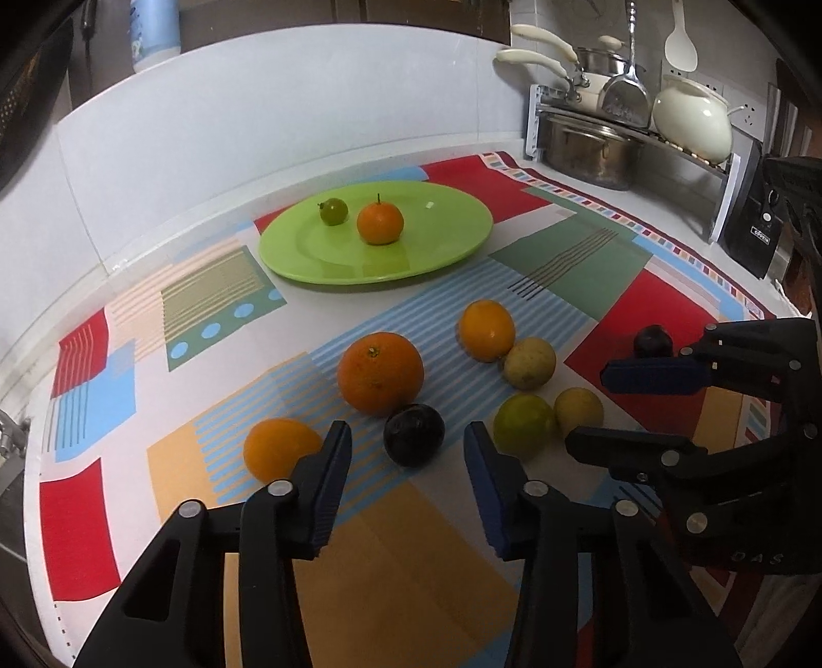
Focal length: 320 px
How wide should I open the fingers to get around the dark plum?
2.7 cm
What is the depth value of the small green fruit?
28.4 cm
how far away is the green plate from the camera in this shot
26.9 cm
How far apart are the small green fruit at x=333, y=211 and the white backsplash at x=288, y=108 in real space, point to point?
15.0 cm
